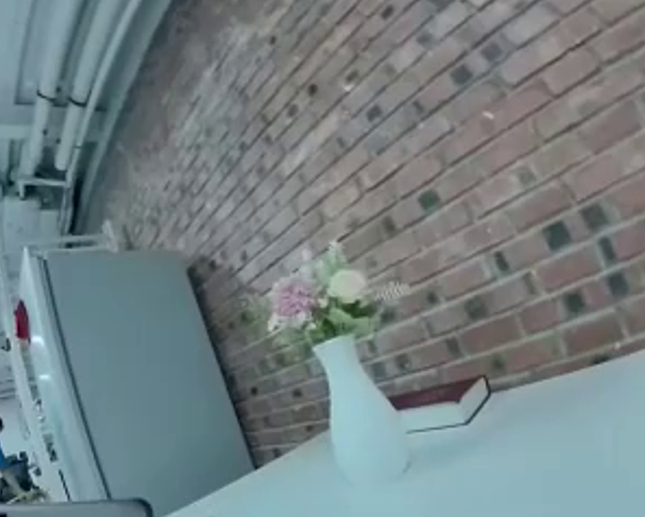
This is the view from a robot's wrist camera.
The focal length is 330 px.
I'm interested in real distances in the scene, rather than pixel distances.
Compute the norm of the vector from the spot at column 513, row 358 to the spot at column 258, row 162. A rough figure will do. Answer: About 832 millimeters
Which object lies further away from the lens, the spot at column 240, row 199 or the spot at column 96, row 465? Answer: The spot at column 240, row 199
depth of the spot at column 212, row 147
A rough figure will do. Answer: About 1140 millimeters
